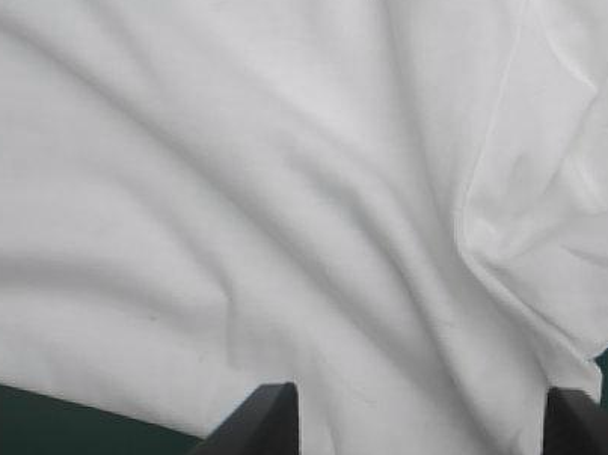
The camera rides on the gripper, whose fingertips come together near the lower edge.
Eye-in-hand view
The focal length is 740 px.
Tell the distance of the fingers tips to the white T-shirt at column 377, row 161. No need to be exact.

about 16 centimetres

